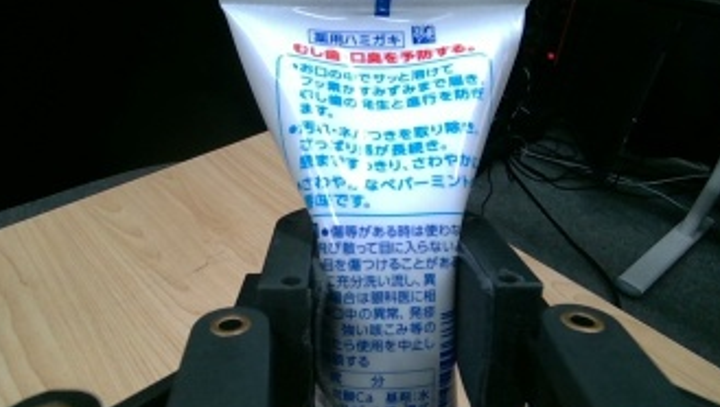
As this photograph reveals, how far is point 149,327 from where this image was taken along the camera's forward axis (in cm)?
33.8

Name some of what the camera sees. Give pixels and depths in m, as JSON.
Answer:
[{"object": "toothpaste tube", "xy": [375, 169], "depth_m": 0.086}]

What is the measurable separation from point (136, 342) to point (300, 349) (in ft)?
0.99

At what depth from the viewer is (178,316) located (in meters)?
0.35

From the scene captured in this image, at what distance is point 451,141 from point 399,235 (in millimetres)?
19

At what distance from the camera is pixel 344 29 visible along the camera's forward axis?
3.49 inches

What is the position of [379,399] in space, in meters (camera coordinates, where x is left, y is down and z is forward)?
(-0.004, 0.036, 0.087)

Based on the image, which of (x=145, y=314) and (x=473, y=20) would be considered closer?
(x=473, y=20)

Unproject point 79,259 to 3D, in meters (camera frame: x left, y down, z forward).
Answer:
(0.236, 0.047, 0.388)

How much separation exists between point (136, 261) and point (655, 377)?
0.40 meters

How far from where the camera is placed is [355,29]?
0.09 m

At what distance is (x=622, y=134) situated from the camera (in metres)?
1.69

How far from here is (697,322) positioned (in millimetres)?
1283

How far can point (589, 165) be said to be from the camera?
184.3 cm

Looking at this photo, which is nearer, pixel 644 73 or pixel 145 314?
pixel 145 314

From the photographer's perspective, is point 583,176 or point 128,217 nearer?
point 128,217

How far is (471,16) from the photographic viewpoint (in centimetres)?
8.9

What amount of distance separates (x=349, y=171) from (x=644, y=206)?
6.211 ft
